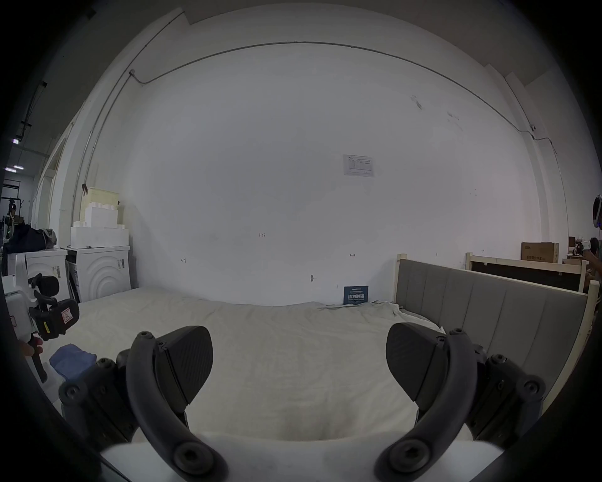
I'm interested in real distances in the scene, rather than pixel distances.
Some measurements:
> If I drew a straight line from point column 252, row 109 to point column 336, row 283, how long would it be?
~1520mm
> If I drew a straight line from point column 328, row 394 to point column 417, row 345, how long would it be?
~479mm
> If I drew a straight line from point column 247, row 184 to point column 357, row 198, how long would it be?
~775mm
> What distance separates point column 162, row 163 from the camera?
Around 1182mm.
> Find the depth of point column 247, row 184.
1178mm from the camera.
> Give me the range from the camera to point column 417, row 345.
Roughly 64mm from the viewpoint.
